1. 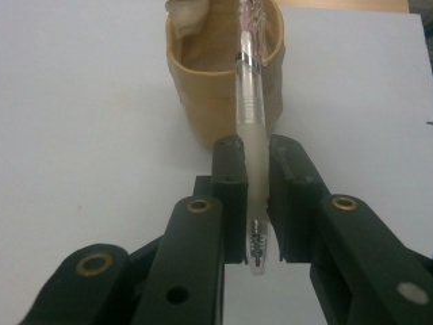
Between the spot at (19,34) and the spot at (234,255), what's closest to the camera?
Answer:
the spot at (234,255)
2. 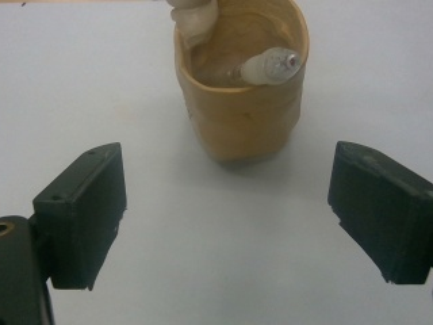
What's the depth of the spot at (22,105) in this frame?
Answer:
around 24.1 cm
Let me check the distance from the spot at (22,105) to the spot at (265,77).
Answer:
around 22.0 cm
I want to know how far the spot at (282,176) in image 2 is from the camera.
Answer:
around 19.4 cm
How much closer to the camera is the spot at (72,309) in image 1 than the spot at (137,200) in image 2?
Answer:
14.3 cm
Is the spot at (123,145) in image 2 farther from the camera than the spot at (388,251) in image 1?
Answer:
yes
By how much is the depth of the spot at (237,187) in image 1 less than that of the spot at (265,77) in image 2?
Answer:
3.9 cm
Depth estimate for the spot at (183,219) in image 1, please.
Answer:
around 7.2 cm
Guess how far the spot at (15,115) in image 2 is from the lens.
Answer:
around 23.6 cm
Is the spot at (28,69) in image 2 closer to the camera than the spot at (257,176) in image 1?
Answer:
no
